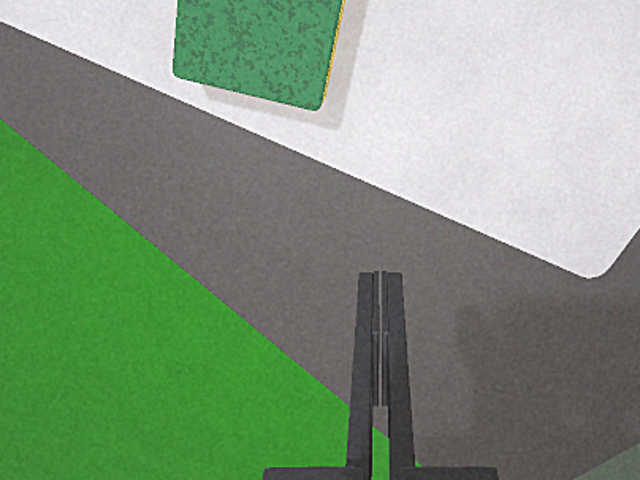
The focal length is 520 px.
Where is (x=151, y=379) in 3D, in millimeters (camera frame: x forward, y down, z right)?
(1365, 344, -412)

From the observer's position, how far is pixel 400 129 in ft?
0.830

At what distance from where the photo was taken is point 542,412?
32.9cm

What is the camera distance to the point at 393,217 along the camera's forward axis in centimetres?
27.8

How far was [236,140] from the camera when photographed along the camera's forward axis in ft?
0.879

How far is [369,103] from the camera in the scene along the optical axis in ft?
0.817

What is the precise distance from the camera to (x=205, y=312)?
1.255 m

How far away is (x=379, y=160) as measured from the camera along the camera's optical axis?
0.262 m

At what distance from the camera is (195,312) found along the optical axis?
4.125 feet

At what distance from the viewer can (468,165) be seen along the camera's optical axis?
25.7 centimetres
